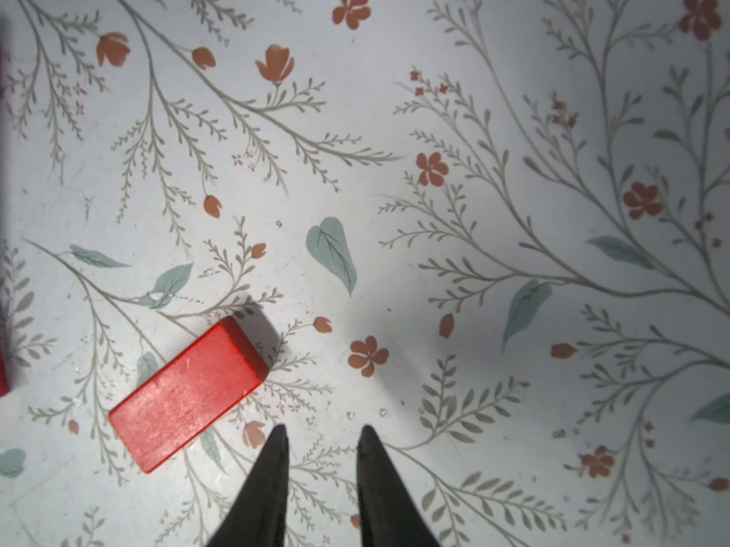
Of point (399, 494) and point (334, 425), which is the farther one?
point (334, 425)

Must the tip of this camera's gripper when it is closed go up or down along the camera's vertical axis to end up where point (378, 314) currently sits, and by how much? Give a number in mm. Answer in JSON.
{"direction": "up", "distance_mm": 32}

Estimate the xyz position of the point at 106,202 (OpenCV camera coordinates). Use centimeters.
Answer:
(-11.6, -3.0, 12.3)

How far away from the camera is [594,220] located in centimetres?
14.6

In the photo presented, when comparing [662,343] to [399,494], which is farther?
[662,343]

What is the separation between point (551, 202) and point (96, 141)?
7.97 inches

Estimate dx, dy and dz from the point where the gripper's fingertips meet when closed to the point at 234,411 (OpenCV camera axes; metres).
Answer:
(-0.046, 0.008, 0.036)

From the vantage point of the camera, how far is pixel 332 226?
13.4cm

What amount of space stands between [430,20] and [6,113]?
7.66 inches

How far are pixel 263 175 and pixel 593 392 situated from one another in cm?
16.8

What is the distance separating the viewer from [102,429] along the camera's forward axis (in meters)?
0.125

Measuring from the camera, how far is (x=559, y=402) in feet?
0.478

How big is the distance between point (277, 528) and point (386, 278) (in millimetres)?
90

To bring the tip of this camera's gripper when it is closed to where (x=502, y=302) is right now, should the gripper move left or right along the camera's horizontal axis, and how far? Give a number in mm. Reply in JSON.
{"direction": "right", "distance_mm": 70}

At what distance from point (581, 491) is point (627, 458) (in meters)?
0.023

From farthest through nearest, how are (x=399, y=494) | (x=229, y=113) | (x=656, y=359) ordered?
(x=656, y=359), (x=229, y=113), (x=399, y=494)

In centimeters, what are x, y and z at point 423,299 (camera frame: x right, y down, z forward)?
(2.4, 1.0, 13.9)

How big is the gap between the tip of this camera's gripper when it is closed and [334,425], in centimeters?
4.3

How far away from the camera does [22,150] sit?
0.389ft

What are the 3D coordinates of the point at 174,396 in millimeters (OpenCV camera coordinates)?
(-77, 46, 115)

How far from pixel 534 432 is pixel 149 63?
0.228 meters

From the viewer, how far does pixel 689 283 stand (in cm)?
15.0

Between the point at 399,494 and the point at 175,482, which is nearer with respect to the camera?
the point at 399,494

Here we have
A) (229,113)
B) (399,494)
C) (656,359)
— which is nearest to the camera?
(399,494)

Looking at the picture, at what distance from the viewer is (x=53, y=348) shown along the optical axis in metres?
0.122

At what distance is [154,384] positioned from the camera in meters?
0.114

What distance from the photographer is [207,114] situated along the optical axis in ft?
0.418
